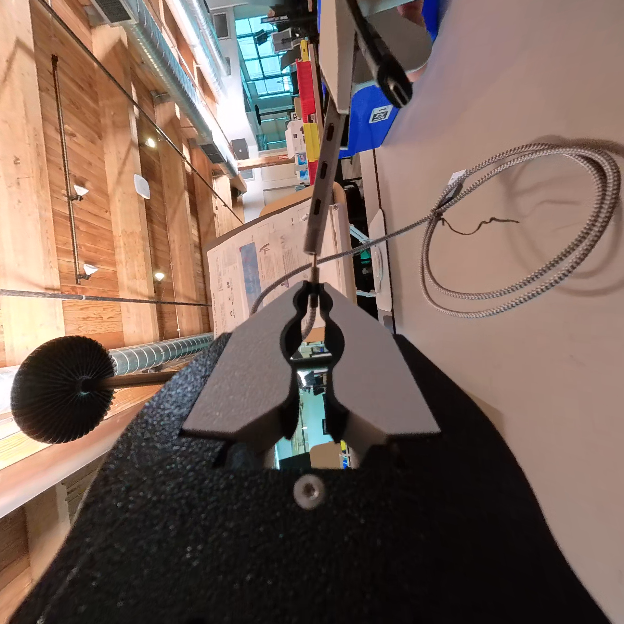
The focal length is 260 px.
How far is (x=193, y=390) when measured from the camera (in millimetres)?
75

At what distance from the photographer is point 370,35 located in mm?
95

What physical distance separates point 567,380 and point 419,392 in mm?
160

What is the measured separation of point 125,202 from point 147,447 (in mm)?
4305

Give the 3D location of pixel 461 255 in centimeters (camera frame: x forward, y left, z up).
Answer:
(27.1, -15.5, 5.8)

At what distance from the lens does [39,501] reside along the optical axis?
2.094 m

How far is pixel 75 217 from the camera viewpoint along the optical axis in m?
2.865

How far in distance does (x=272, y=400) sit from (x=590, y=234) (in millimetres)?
186

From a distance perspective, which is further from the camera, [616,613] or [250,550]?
[616,613]

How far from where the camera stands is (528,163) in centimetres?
17.6

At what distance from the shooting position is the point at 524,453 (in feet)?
0.695

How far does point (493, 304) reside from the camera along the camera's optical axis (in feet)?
0.754

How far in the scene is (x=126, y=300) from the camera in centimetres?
269.1

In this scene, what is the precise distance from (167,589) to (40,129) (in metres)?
3.529

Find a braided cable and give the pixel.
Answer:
(506, 293)

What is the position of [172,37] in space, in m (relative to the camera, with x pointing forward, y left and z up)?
(4.739, 2.533, 4.968)

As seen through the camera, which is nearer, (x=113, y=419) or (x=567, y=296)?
(x=567, y=296)

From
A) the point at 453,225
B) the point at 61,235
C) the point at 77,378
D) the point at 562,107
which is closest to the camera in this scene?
the point at 562,107
